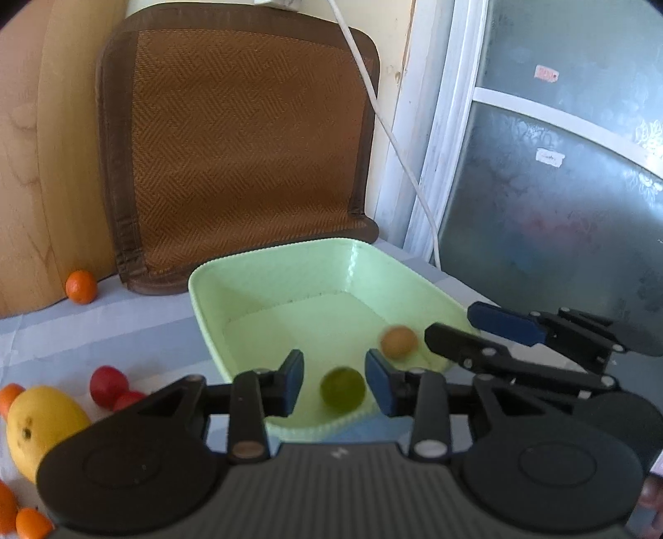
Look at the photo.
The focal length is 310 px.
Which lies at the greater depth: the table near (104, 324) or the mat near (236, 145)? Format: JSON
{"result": "mat"}
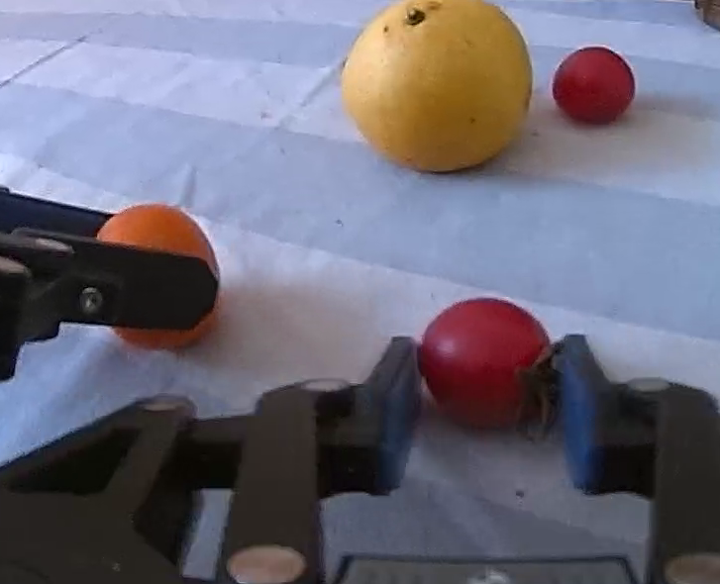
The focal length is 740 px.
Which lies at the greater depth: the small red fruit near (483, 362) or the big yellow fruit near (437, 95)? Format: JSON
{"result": "big yellow fruit"}
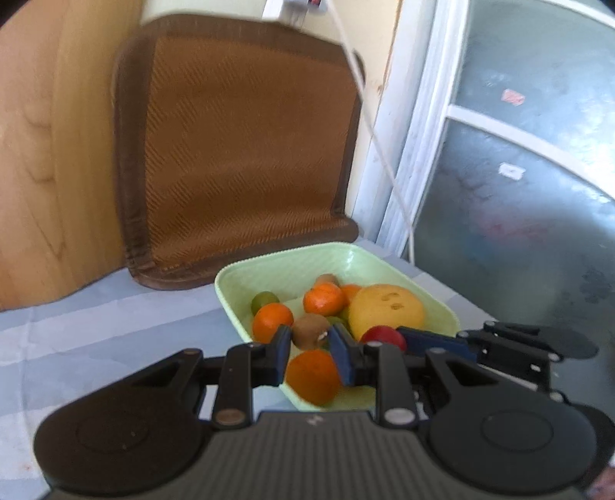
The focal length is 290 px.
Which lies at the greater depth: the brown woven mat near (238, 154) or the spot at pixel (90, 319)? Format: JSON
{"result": "brown woven mat near (238, 154)"}
